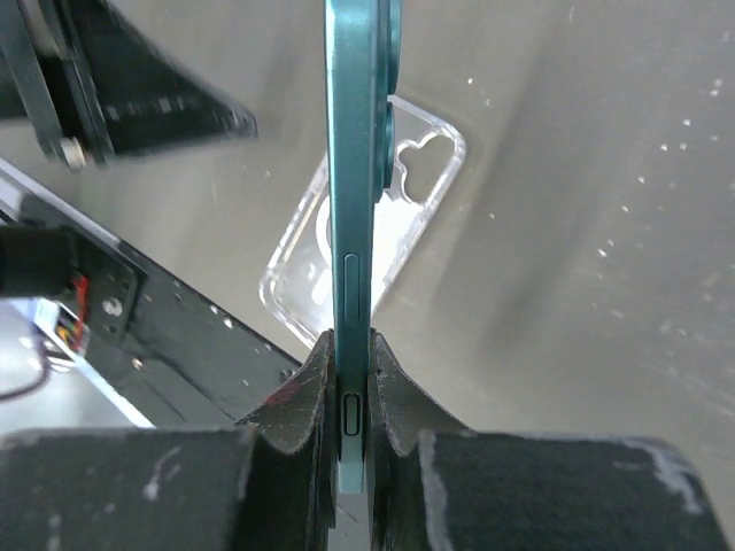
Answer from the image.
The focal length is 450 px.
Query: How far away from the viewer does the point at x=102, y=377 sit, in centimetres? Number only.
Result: 38.5
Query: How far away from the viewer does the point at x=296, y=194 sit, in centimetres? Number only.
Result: 29.2
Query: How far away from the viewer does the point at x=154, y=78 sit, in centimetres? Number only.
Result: 22.1
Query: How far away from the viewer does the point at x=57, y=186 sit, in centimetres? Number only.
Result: 42.8
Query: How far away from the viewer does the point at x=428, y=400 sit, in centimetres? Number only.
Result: 9.1
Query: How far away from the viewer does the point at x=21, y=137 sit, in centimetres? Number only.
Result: 46.2
